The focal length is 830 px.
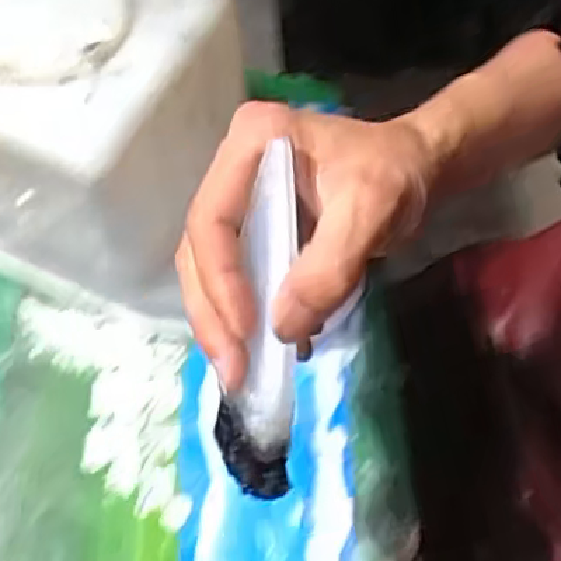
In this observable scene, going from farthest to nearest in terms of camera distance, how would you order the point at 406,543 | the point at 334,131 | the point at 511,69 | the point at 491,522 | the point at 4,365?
the point at 491,522 → the point at 4,365 → the point at 406,543 → the point at 511,69 → the point at 334,131

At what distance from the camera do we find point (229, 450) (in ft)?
1.150

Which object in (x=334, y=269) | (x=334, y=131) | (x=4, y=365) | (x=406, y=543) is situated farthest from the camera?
(x=4, y=365)

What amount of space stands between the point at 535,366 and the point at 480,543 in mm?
122

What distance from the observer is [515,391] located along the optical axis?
0.580 metres

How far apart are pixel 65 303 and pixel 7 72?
0.162m

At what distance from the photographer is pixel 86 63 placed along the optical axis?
38.7cm

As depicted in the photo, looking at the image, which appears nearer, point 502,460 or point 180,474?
point 180,474

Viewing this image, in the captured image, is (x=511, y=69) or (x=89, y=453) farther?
(x=89, y=453)

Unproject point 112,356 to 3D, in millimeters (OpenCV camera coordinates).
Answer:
(-95, 42, 500)

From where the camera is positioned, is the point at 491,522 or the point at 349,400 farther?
the point at 491,522

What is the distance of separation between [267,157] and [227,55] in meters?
0.120

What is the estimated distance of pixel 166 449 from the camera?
47.6 cm

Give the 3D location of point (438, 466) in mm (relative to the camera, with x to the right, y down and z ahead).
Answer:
(110, 127, 588)

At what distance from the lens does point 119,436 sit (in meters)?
0.475

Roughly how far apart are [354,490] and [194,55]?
0.241 meters

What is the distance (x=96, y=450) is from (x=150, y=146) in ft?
0.560

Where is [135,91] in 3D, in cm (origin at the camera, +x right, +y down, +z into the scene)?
(-6.7, -8.7, 38.3)

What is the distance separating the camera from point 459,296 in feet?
2.006

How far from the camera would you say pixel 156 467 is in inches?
18.55

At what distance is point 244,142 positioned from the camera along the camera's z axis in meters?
0.331

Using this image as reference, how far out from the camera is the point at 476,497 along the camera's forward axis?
1.903 feet

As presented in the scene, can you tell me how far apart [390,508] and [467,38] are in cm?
117.6
